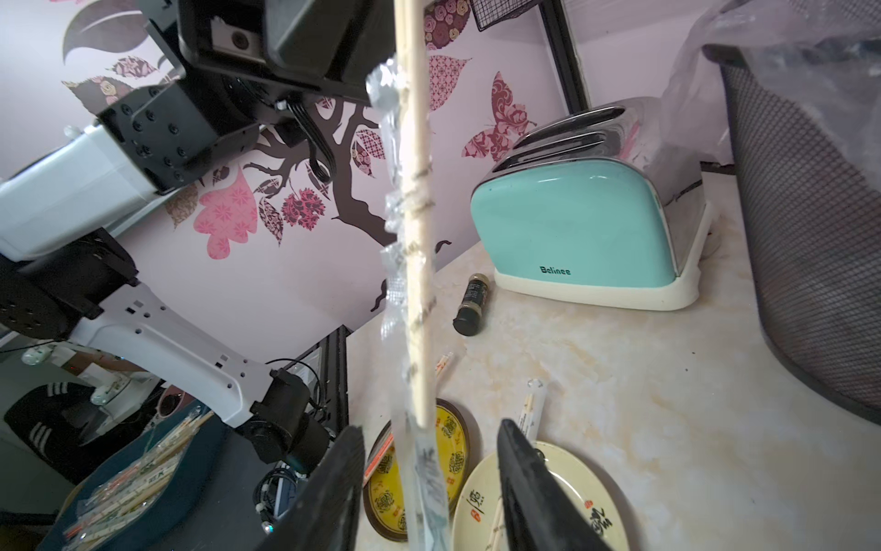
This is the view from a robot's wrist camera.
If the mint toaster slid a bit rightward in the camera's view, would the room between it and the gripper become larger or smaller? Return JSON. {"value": "larger"}
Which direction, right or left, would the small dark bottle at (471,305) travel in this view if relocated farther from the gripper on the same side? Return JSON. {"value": "right"}
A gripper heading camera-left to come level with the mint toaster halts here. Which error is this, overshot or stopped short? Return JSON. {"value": "overshot"}
